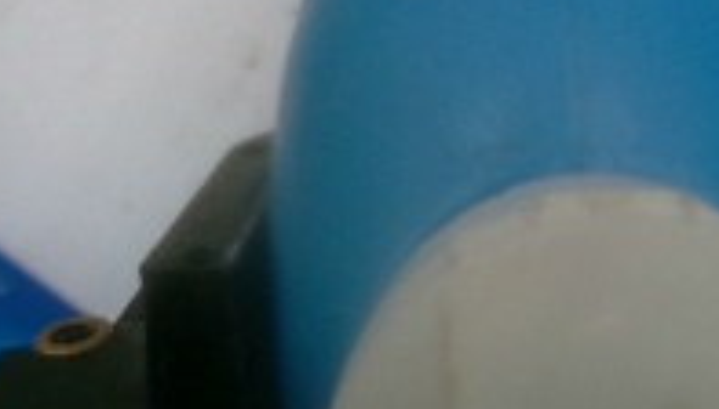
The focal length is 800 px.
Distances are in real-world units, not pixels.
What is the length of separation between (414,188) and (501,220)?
0.041 ft

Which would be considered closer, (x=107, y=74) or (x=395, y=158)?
(x=395, y=158)

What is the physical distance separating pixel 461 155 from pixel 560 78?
0.012m

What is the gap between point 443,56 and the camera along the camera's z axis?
76 mm

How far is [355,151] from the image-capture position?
3.09 inches

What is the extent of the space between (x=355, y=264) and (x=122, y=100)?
1.113 feet

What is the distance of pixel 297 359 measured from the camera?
0.273 feet

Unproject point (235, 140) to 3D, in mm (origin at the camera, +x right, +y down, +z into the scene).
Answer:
(-57, -31, 382)

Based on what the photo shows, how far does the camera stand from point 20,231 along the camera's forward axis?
0.413 metres

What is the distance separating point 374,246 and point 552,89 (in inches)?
0.88

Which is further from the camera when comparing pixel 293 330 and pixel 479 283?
pixel 293 330

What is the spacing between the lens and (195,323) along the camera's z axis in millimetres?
81

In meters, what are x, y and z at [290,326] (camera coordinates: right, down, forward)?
(-0.007, 0.012, 0.084)

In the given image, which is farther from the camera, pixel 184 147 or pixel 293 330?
pixel 184 147

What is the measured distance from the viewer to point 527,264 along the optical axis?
0.196 ft

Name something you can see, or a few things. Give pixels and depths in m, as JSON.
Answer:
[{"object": "bottle", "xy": [556, 27], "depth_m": 0.074}]

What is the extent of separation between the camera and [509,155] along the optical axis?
2.78 inches

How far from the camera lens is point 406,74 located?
0.253 ft
